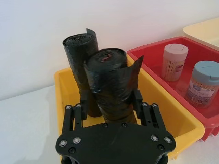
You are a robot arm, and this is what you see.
lens-to-garbage bag at (109, 78) distance	13 cm
lens-to-slimmer black roll at (78, 51) distance	19 cm
lens-to-point at (204, 118) distance	19 cm
lens-to-point at (175, 113) distance	21 cm
